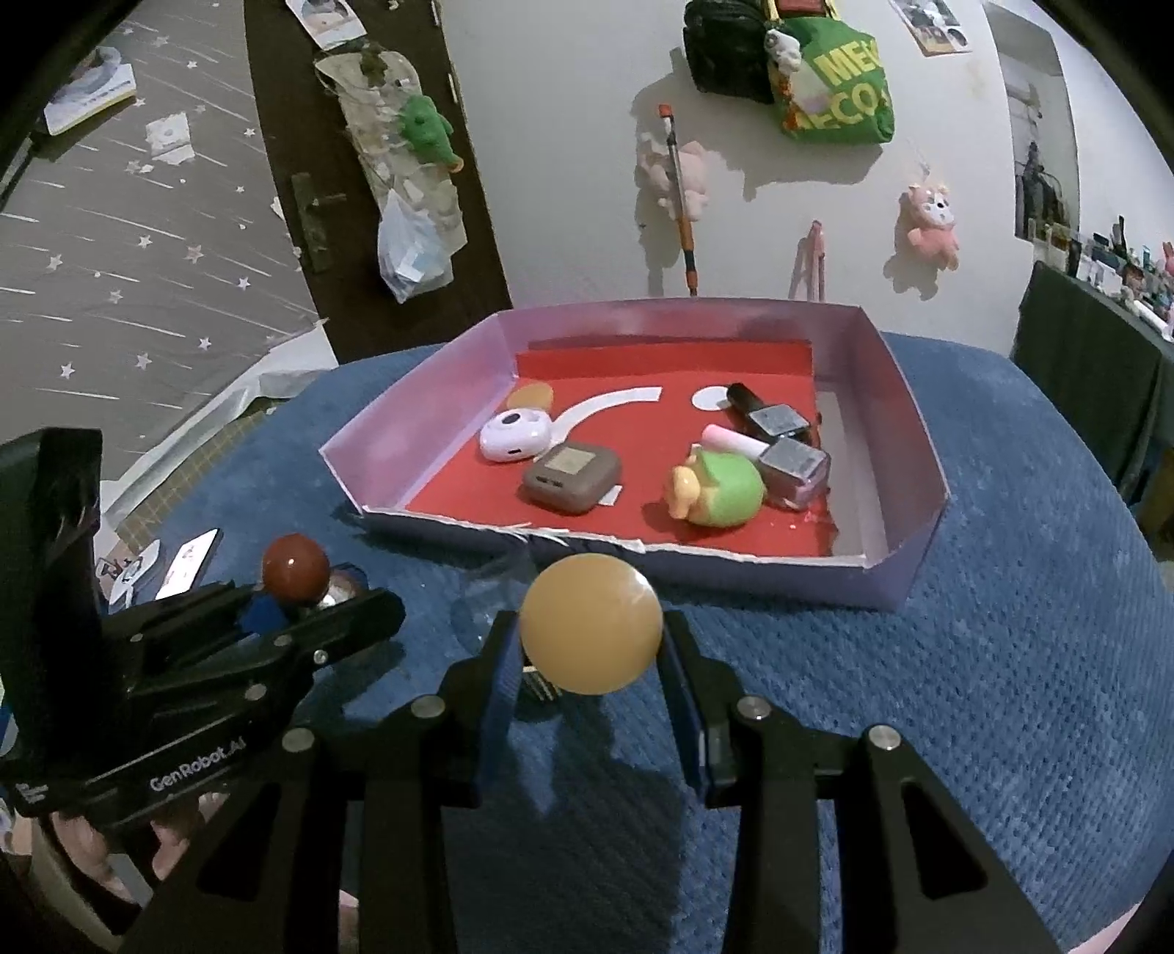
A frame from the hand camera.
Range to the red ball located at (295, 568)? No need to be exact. 13 cm
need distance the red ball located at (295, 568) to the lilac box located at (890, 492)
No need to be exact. 26 cm
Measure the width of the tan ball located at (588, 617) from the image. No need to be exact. 4 cm
